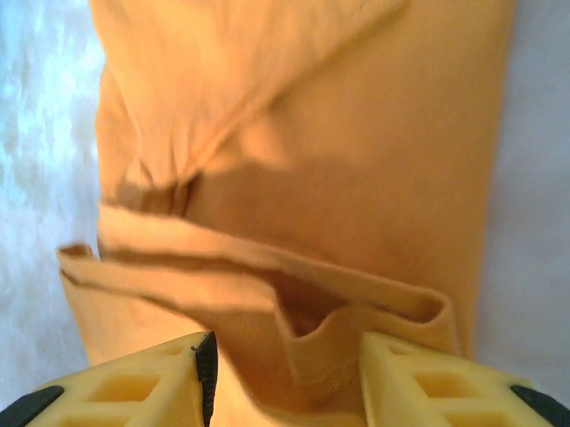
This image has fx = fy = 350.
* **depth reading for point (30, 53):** 27.1 cm
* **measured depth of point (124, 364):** 7.3 cm
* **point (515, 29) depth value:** 9.0 cm
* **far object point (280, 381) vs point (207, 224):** Point (207, 224)
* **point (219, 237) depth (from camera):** 12.2 cm
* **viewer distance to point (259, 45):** 11.7 cm
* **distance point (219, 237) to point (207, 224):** 1.1 cm
